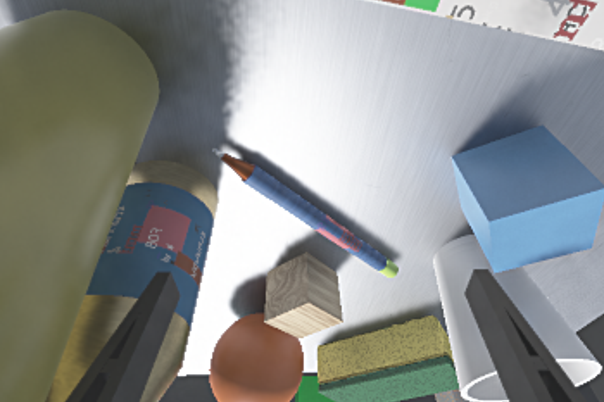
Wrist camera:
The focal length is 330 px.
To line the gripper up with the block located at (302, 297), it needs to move 1 cm to the left.
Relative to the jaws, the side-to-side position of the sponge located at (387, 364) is 6 cm to the right.
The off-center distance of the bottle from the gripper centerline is 7 cm to the left.
